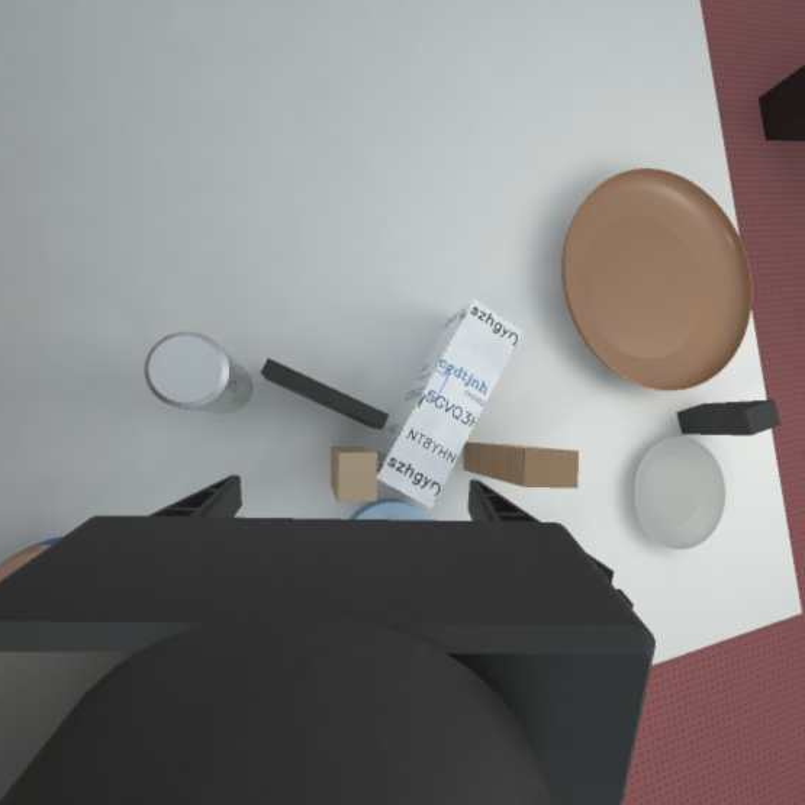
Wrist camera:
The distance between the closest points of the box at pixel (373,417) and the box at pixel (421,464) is 1.4 centimetres.
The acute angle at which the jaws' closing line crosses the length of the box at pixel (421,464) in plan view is 62°.
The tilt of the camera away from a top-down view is 14°.
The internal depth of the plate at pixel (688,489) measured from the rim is 1.3 centimetres.
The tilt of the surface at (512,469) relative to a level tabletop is 90°.
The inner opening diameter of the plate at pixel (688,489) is 13.6 centimetres.
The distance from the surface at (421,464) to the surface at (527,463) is 9.6 centimetres.
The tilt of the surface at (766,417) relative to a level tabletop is 0°.
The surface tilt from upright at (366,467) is 90°.
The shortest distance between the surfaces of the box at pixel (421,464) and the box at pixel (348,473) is 0.4 centimetres.
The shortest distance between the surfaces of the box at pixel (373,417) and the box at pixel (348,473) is 2.2 centimetres.
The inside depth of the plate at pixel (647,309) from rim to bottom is 3.0 centimetres.
